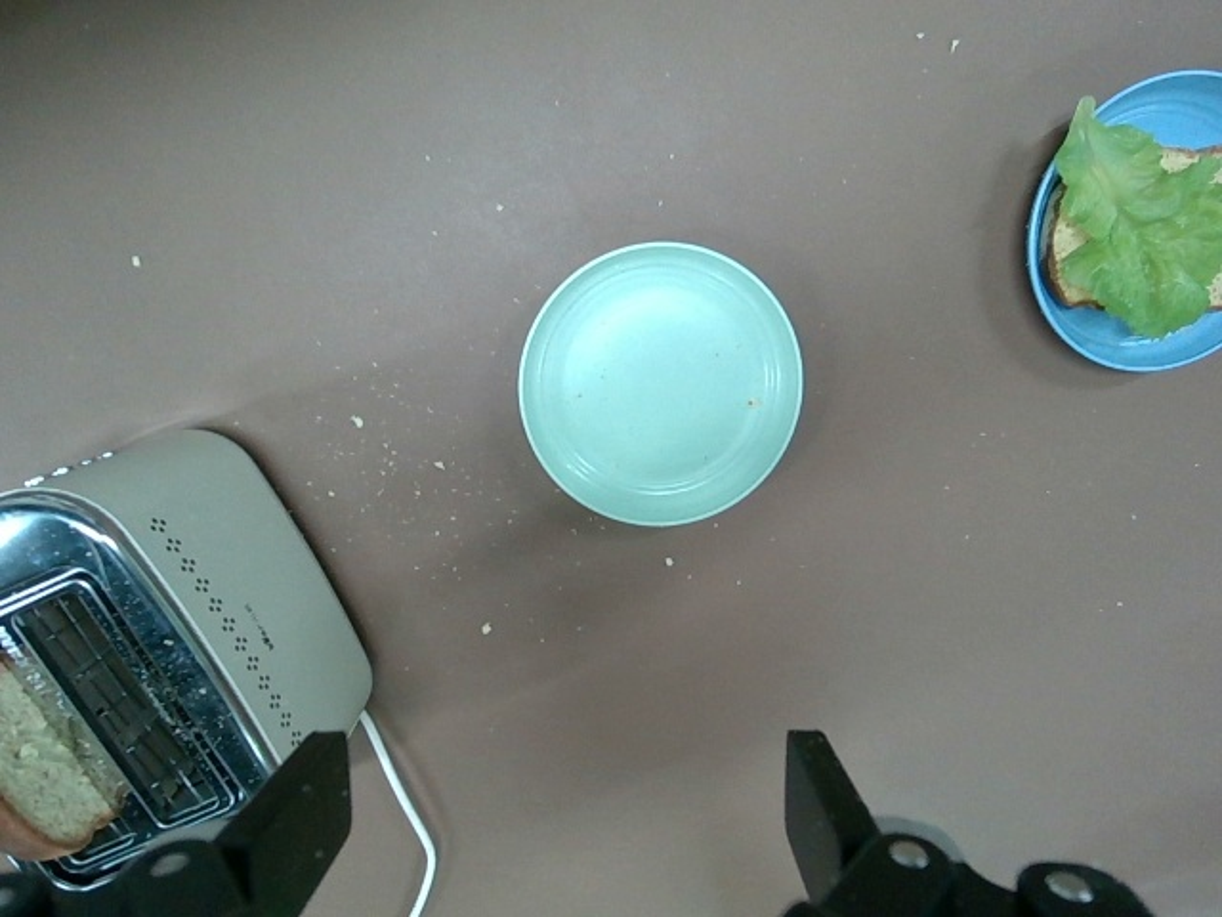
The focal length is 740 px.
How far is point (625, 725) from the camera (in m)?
0.601
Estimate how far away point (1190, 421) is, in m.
0.564
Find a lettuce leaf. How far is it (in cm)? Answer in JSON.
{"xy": [1148, 262], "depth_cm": 47.8}
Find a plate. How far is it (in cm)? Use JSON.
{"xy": [659, 381], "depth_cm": 53.0}
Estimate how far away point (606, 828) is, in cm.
62.4
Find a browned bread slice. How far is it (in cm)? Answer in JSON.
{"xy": [1066, 237], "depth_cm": 49.5}
